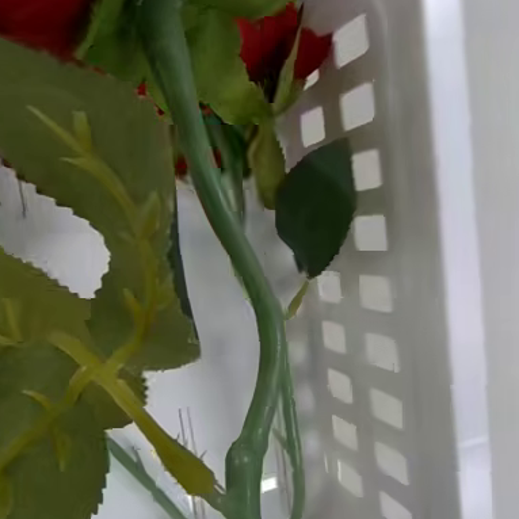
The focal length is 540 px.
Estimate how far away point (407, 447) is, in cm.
22.7
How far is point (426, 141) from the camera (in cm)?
18.2
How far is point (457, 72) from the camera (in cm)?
17.7
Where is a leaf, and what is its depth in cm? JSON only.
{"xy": [316, 209], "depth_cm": 19.6}
